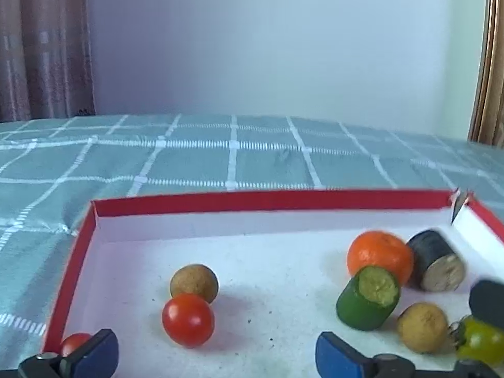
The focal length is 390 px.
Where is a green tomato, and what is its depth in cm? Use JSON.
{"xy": [480, 341], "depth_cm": 16.6}
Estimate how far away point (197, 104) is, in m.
1.183
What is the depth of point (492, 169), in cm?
48.8
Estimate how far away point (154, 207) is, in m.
0.277
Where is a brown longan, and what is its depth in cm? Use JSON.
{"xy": [194, 282], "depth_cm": 21.1}
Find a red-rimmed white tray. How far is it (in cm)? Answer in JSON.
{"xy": [83, 248], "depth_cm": 23.5}
